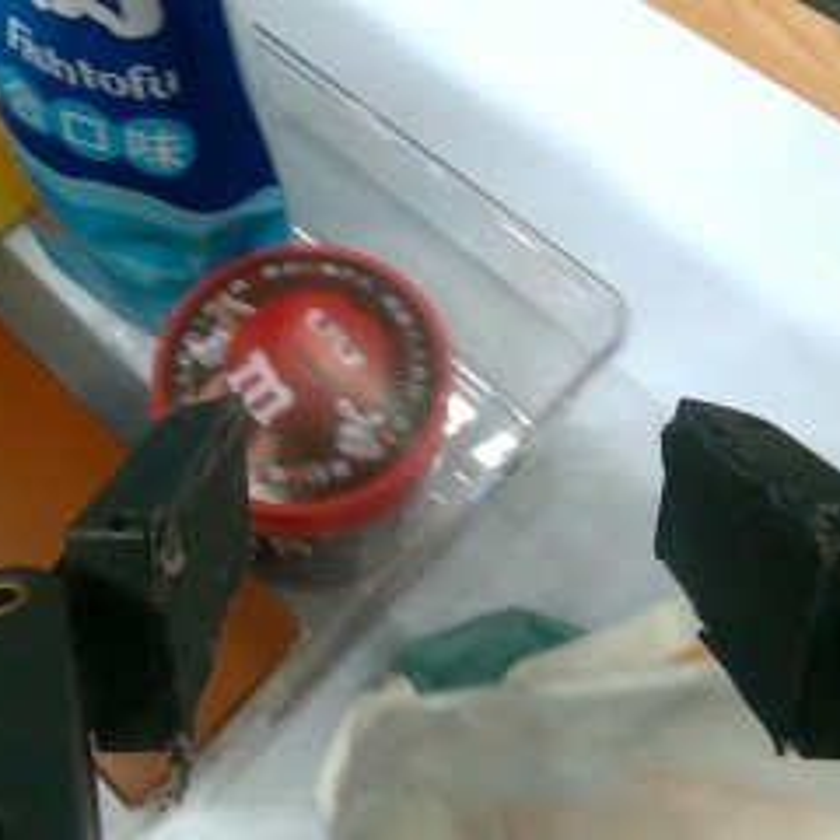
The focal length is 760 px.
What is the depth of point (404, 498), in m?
0.16
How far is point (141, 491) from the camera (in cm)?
7.5
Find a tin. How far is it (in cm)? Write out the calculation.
Pixel: (316, 390)
Opposite edges: (214, 273), (412, 491)
Apparent size = √((412 − 214)² + (491 − 273)²) = 294 px
Actual size ≈ 6.7 cm
Distance from the camera = focal length × actual size ÷ apparent size = 760 × 6.7 ÷ 294 = 17.3 cm
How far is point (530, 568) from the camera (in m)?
0.23
